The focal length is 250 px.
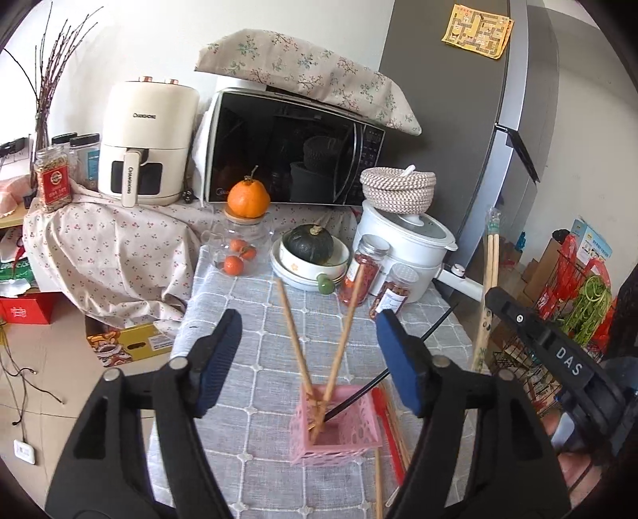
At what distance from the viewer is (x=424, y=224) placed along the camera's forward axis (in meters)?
0.534

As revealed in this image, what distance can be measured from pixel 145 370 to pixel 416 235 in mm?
771

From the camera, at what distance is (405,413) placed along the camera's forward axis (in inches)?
11.79

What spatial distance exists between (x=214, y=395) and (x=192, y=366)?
13 mm

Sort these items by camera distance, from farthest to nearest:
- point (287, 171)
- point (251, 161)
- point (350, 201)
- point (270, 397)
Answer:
point (350, 201)
point (287, 171)
point (251, 161)
point (270, 397)

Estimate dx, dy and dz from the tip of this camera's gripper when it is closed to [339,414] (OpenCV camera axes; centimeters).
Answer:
(4.3, 18.5, 14.6)

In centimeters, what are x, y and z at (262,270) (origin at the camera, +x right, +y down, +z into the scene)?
(-10.0, 4.2, 53.9)

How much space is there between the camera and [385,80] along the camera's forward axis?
50.4 centimetres

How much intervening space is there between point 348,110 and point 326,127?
76 millimetres

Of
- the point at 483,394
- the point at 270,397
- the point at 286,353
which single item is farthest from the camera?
the point at 286,353

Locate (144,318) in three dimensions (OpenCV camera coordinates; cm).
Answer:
(-42.5, 17.5, 51.8)

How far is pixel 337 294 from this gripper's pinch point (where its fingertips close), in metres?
0.411

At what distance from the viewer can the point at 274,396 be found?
0.296m

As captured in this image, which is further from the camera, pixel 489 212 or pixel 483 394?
pixel 489 212

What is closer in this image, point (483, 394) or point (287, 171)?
point (483, 394)

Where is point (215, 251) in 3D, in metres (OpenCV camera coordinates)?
(-0.203, 0.000, 0.510)

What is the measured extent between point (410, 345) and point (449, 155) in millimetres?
738

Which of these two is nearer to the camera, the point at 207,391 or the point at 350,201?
the point at 207,391

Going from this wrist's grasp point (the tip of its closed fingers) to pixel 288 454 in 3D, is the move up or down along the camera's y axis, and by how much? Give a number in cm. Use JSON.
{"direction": "down", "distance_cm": 21.3}

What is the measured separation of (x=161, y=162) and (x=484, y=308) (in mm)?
604

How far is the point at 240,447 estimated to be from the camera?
0.711 ft

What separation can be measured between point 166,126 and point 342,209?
0.548 m

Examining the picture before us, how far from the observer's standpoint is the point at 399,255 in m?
0.471

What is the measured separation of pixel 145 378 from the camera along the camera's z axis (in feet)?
0.214

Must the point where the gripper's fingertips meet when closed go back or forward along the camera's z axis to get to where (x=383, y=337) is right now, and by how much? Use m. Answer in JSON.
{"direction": "back", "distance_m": 0.026}

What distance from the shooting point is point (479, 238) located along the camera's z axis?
568 mm

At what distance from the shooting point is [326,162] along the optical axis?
59.7 centimetres
